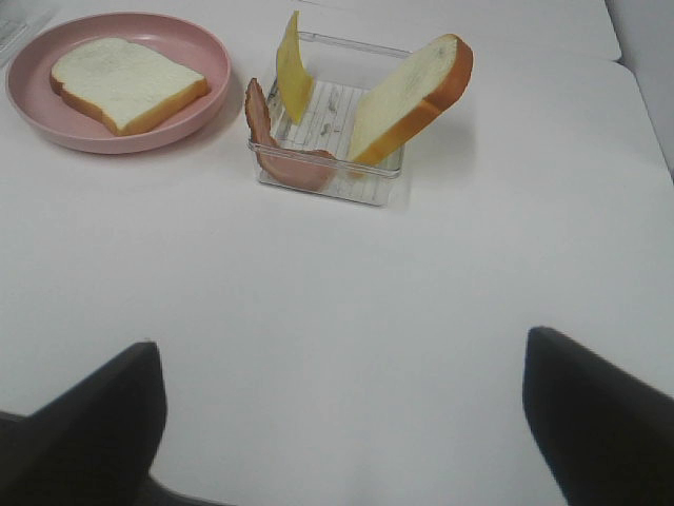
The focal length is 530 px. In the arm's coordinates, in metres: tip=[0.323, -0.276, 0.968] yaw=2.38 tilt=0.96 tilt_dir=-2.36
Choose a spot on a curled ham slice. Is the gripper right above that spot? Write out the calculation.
Curled ham slice: at (300, 174)
Going straight down, the gripper lands: below the picture
Gap right in the picture ≈ -0.016 m
Gap up in the picture ≈ 0.262 m
Picture right, in the arm's axes = (cos(yaw), sin(yaw)) = (cos(2.38), sin(2.38)) = (-0.724, 0.690)
Picture up, in the arm's axes = (-sin(yaw), cos(yaw)) = (-0.690, -0.724)
Move = gap right · picture right + gap up · picture up = -0.016 · (-0.724, 0.690) + 0.262 · (-0.690, -0.724) = (-0.169, -0.201) m
Goal = tip + move = (0.323, -0.276) + (-0.169, -0.201) = (0.154, -0.477) m
Distance to move = √((-0.169)² + (-0.201)²) = 0.263 m
Lined up (within 0.02 m)? 0.263 ≥ 0.02, so no
